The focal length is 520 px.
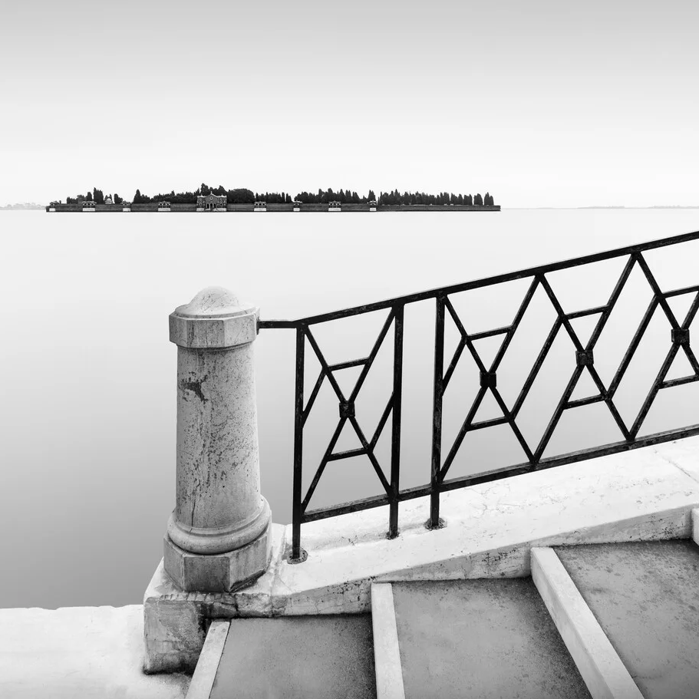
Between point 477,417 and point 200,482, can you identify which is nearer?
point 200,482

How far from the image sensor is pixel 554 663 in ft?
6.88

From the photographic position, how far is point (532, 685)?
6.58ft

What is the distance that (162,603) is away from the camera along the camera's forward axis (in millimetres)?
2403

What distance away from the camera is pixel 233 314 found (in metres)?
2.34

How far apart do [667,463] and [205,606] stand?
8.41 feet

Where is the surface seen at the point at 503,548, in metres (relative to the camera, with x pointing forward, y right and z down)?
(2.49, 0.74, 0.95)

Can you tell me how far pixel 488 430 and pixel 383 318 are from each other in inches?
493

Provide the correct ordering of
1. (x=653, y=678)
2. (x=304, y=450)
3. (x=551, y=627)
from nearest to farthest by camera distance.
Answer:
(x=653, y=678), (x=551, y=627), (x=304, y=450)

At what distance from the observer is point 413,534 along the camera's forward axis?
2.68 meters

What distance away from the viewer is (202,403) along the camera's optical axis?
238cm

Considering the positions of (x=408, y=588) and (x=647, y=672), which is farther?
(x=408, y=588)

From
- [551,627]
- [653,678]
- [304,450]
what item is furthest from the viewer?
[304,450]

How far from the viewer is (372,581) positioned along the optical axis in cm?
249

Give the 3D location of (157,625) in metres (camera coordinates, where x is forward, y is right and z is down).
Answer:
(2.43, -0.89, 1.28)

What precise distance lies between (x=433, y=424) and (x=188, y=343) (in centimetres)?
129

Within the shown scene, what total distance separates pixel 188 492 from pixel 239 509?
0.82 feet

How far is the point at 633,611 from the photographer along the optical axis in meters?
2.17

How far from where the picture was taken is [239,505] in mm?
2469

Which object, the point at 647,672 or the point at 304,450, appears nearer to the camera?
the point at 647,672

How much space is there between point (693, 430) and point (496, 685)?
1.73m

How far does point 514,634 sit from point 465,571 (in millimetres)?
361

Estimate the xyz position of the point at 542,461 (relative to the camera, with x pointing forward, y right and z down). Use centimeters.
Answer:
(272, 101, 59)
